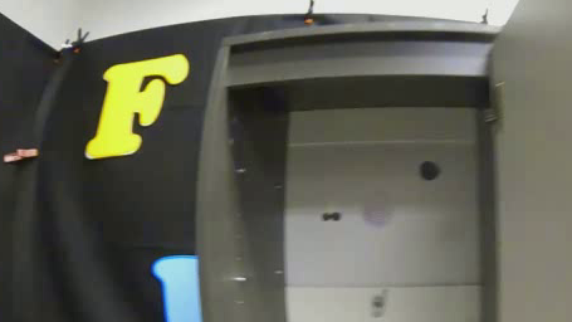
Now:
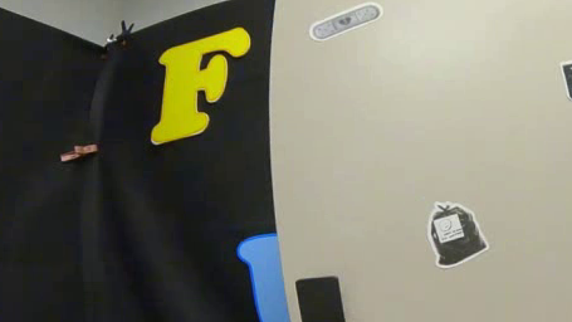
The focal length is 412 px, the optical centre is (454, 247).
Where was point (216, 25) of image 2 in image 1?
[160, 49]
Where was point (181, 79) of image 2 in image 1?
[121, 98]
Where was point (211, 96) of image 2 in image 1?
[145, 119]
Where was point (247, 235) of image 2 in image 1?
[163, 254]
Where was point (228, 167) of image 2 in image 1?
[153, 189]
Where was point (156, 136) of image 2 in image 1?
[91, 150]
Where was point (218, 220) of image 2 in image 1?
[139, 237]
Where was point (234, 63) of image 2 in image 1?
[170, 90]
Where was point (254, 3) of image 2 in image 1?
[198, 30]
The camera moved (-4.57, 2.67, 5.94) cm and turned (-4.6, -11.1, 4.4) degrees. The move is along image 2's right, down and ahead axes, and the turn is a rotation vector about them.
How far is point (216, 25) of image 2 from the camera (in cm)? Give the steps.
Same point in image 1: (160, 49)
Lens distortion: too large to triangulate
Estimated depth ≈ 77.9 cm
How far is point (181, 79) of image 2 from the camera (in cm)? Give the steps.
Same point in image 1: (121, 98)
Lens distortion: too large to triangulate
Estimated depth ≈ 78.1 cm
